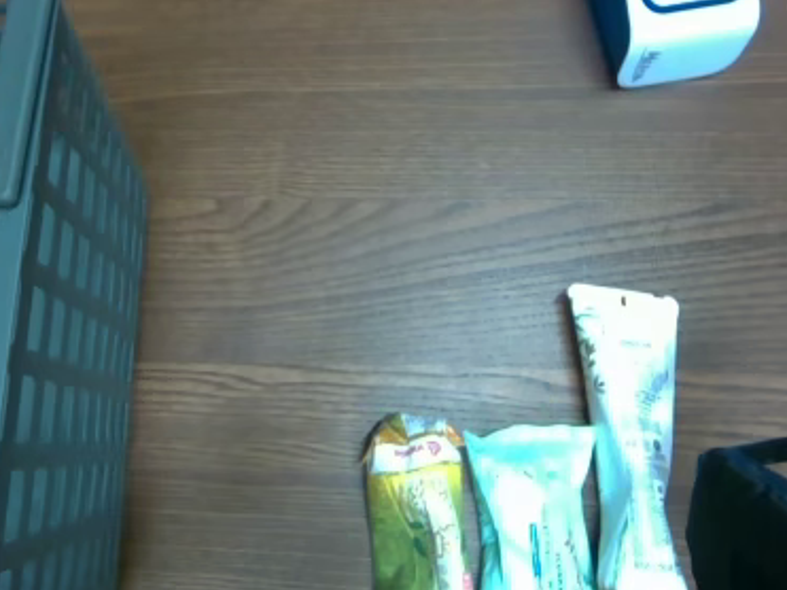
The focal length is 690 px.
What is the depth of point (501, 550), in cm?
41.3
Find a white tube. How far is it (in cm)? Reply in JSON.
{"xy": [624, 319], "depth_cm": 45.2}
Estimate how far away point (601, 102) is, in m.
0.520
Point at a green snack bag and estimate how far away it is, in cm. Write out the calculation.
Pixel: (412, 455)
Endpoints: (371, 524), (462, 516)
Apparent size = √((462 - 371)² + (524 - 516)²) = 91 px
Physical size ≈ 5.6 cm
Depth = focal length × physical size / apparent size = 690 × 5.6 / 91 = 42.5 cm
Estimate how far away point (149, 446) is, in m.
0.473
